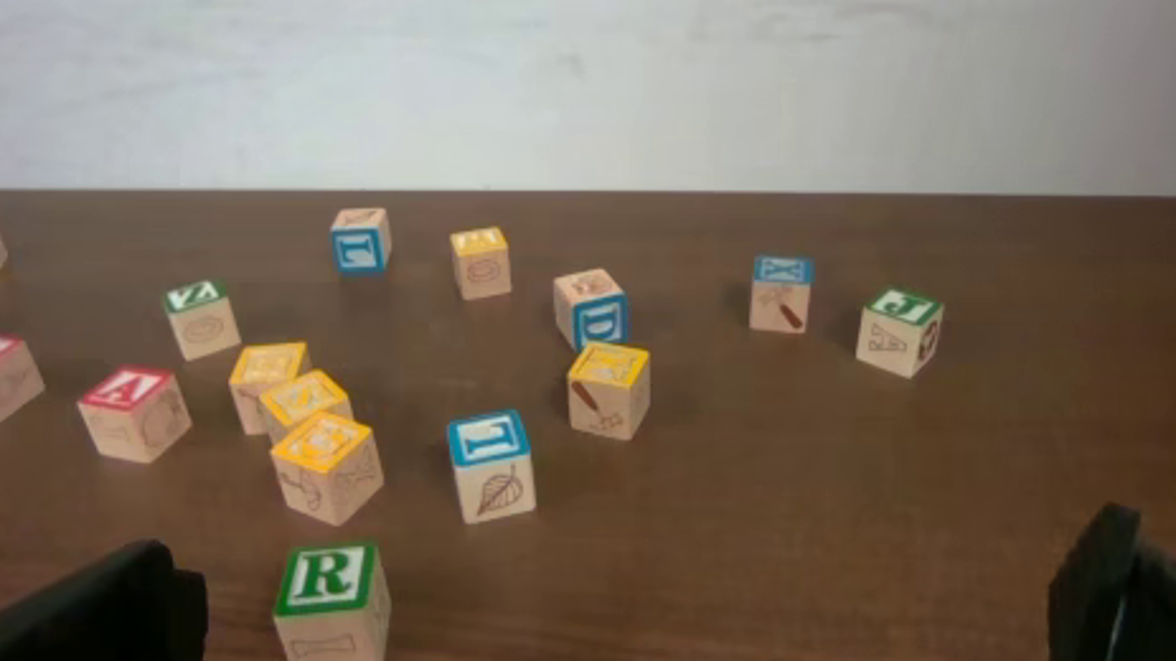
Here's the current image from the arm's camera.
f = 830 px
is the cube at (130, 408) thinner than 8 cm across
yes

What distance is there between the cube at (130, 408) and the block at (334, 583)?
Roughly 15.7 cm in a straight line.

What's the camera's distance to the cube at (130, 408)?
Depth: 36.7 cm.

